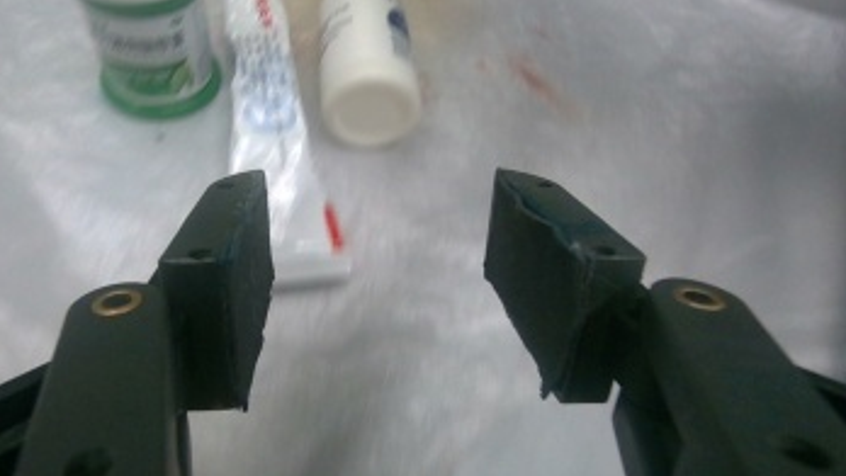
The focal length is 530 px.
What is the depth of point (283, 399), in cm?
13.0
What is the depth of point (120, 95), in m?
0.167
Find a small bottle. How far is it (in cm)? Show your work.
Location: (368, 74)
Opposite edges: (322, 51), (409, 51)
Apparent span = 409 - 322 = 87 px
True span ≈ 2.7 cm
Distance from the camera = focal length * true span / apparent span = 530 * 2.7 / 87 = 16.4 cm
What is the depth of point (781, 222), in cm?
18.1
